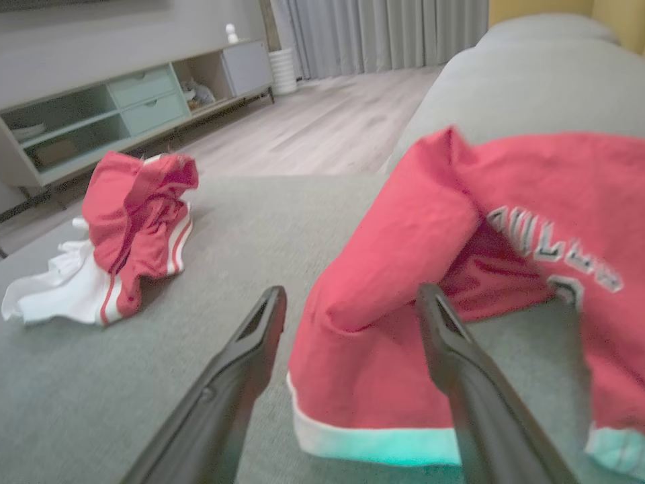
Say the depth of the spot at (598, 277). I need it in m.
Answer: It's 0.129 m away.
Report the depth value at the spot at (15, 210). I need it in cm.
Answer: Maybe 176.2 cm.
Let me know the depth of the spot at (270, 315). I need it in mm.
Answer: About 99 mm from the camera.
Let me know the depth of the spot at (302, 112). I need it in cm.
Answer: Roughly 249.9 cm from the viewpoint.
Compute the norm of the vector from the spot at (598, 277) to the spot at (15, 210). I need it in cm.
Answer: It comes to 234.3 cm.
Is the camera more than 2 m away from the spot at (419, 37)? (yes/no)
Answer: yes
